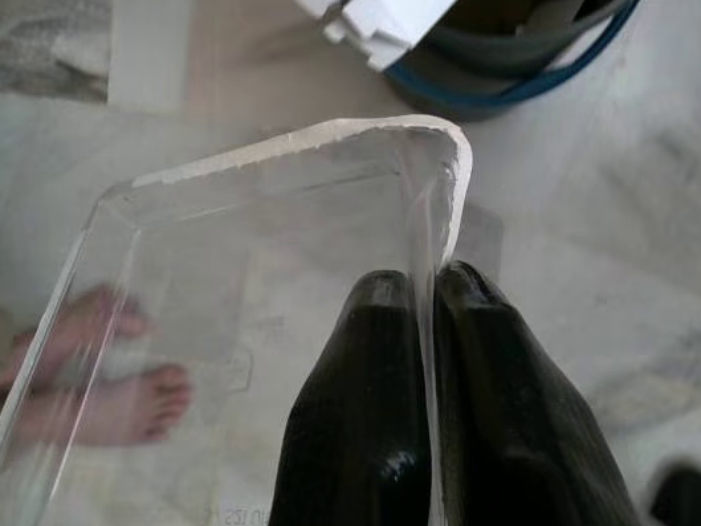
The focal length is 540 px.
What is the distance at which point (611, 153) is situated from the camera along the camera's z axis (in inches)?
25.62

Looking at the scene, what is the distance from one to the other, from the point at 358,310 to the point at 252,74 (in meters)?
0.778

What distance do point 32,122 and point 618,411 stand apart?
92.3 centimetres

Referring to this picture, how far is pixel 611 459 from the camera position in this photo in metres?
0.062

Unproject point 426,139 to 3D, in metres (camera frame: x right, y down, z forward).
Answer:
(0.016, -0.027, 0.115)

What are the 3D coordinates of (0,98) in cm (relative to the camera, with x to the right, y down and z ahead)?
(-54.2, -25.6, 85.7)

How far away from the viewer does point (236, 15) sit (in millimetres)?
801

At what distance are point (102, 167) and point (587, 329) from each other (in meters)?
0.723

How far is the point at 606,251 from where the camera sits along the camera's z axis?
2.101 feet

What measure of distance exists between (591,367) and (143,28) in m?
0.780

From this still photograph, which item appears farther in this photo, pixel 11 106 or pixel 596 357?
pixel 11 106

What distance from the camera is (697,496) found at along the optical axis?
59.3cm

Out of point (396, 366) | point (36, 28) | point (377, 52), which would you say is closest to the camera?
point (396, 366)

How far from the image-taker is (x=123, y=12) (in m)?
0.813

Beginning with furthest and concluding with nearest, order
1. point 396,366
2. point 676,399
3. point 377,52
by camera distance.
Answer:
point 676,399 → point 377,52 → point 396,366

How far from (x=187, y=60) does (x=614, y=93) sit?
0.594 metres

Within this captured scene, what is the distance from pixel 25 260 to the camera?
86.8 centimetres

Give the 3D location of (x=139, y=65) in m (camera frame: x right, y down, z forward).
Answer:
(-0.311, -0.293, 0.806)

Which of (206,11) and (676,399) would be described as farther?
(206,11)

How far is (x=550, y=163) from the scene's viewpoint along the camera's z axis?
2.165 ft

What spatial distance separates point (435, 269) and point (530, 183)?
2.005 feet

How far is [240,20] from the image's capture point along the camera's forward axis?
79.9cm

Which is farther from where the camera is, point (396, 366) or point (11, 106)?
point (11, 106)
